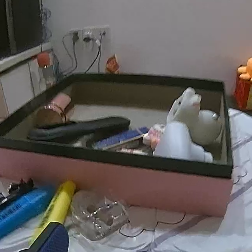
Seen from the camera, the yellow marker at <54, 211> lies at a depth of 19.7cm.
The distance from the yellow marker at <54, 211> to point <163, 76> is 27.8cm.
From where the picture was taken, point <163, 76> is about 39.0cm away.
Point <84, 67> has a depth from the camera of 141.0cm.
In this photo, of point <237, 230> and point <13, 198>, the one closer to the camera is point <237, 230>.
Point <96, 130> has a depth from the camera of 29.5cm.
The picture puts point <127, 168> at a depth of 20.1cm.
